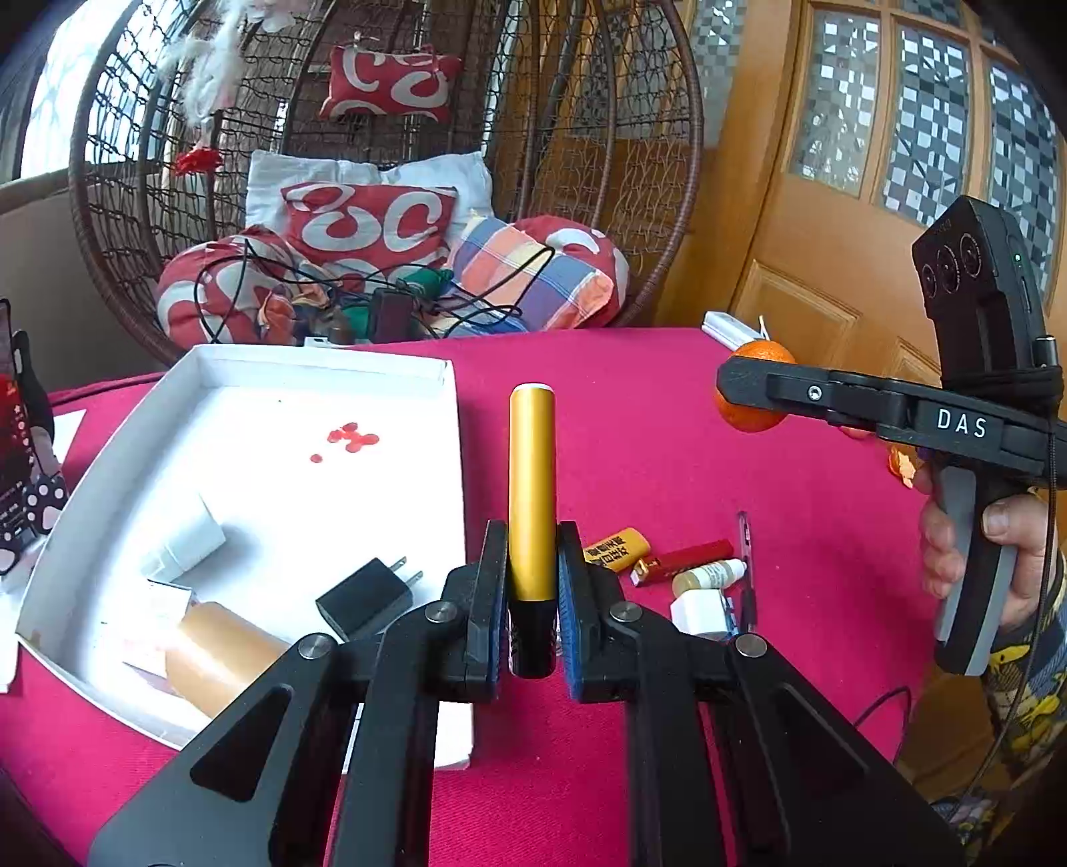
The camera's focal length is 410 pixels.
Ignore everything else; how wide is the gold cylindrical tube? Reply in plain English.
Roughly 1.2 centimeters.
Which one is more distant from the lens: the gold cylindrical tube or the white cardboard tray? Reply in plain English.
The white cardboard tray is further.
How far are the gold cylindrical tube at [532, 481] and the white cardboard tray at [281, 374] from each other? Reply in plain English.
~31.1 centimeters
